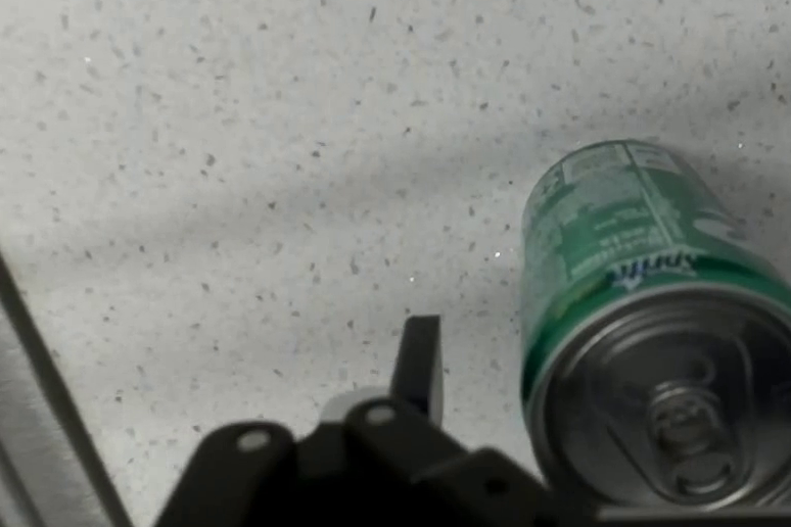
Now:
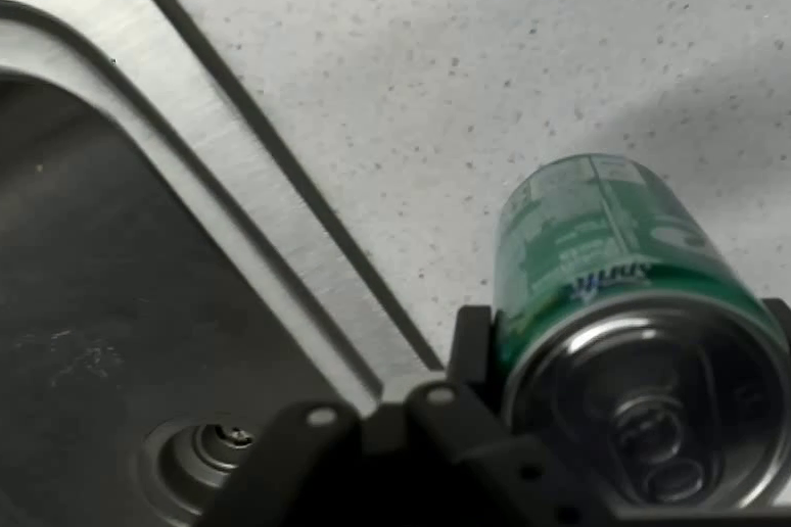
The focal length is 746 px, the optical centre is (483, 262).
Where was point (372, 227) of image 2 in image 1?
[66, 324]
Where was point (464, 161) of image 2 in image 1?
[198, 281]
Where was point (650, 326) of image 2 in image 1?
moved
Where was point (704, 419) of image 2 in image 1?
moved
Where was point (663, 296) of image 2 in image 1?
moved
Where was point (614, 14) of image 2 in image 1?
[418, 166]
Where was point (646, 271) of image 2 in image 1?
moved
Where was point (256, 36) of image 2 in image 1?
out of view
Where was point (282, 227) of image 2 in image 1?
out of view
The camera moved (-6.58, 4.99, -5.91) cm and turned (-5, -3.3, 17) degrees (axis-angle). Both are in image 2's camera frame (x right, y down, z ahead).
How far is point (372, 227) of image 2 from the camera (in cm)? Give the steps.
Match in image 1: (66, 324)
Lens distortion: small
With the camera's turn undone = (66, 324) rotated by (5, 3.3, -17) degrees = (149, 367)
Parallax in x = 149 - 372 = -223 px
Pixels from centre = 149 - 483 = -334 px
Depth = (focal length * move right - pixels from centre * move ahead) / parallax = (746 * (-6.58) - (-334) * (-5.91)) / (-223) = (-4908.68 - 1973.94) / (-223) = -6882.62 / (-223) = 30.9 cm
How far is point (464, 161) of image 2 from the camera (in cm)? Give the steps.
Match in image 1: (198, 281)
Lens distortion: small
With the camera's turn undone = (198, 281) rotated by (5, 3.3, -17) degrees = (254, 292)
Parallax in x = 254 - 464 = -210 px
Pixels from centre = 254 - 483 = -229 px
Depth = (focal length * move right - pixels from centre * move ahead) / parallax = (746 * (-6.58) - (-229) * (-5.91)) / (-210) = (-4908.68 - 1353.39) / (-210) = -6262.07 / (-210) = 29.8 cm
